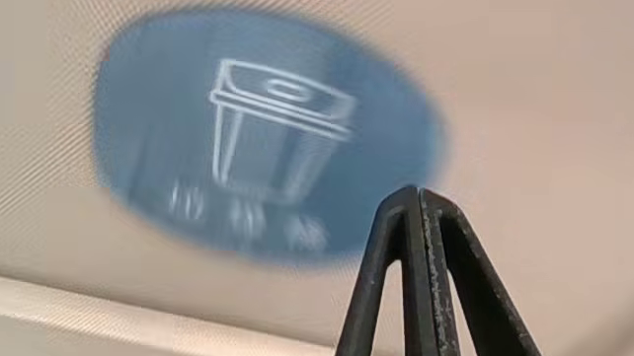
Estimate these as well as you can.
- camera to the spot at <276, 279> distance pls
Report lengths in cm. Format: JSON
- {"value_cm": 23.3}
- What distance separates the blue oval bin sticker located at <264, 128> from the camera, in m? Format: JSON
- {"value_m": 0.182}
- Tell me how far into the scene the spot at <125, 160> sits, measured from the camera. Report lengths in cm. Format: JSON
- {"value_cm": 19.3}
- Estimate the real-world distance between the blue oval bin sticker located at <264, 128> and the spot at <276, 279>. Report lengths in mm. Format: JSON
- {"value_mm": 72}
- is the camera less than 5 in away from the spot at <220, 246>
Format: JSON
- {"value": false}
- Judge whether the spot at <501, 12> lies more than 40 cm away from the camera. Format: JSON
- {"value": false}
